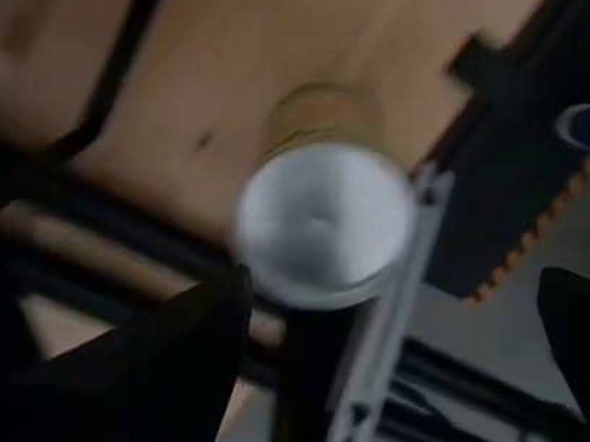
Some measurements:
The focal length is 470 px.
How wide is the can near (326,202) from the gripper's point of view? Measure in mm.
~63 millimeters
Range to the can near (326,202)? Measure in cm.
~17.1 centimeters
